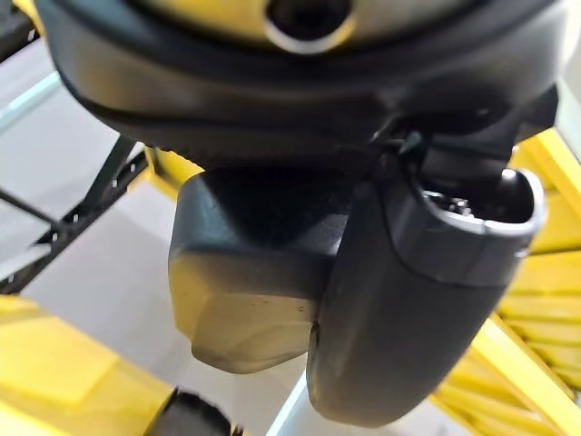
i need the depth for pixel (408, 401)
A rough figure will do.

Estimated at 8 cm.

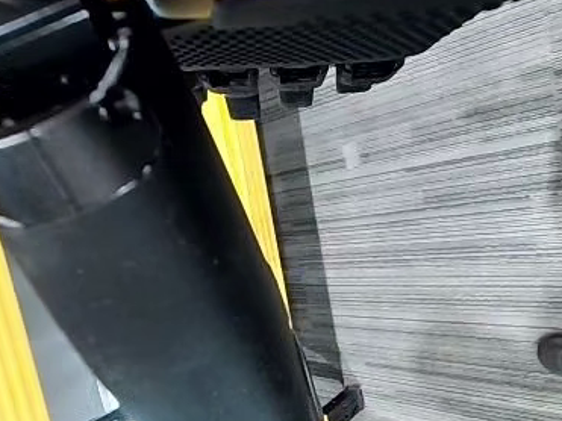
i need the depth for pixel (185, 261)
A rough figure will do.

Estimated at 7 cm.

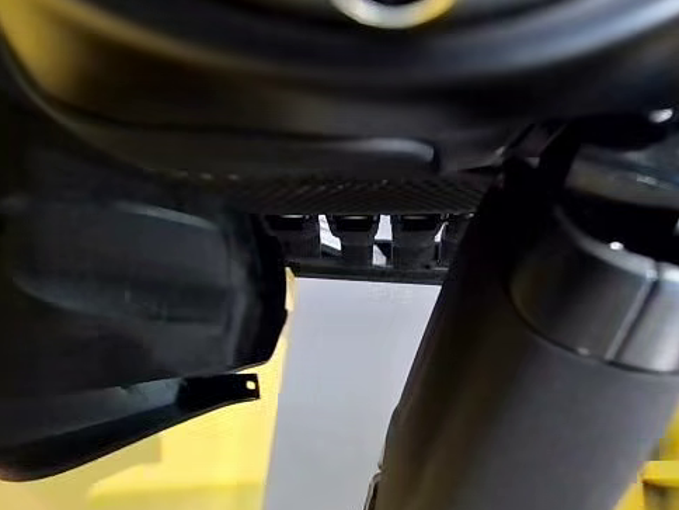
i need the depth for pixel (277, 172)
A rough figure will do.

Estimated at 7 cm.

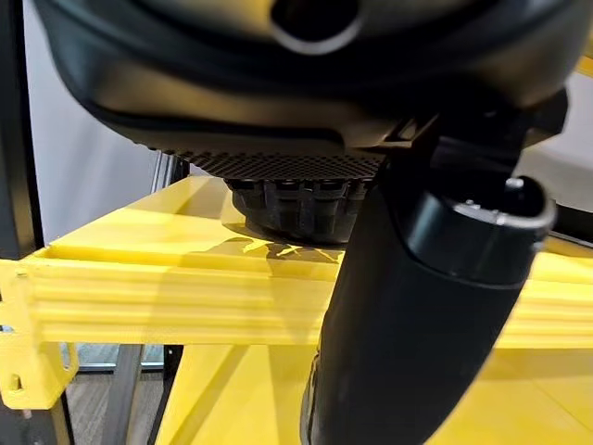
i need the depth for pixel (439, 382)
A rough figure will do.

Estimated at 7 cm.

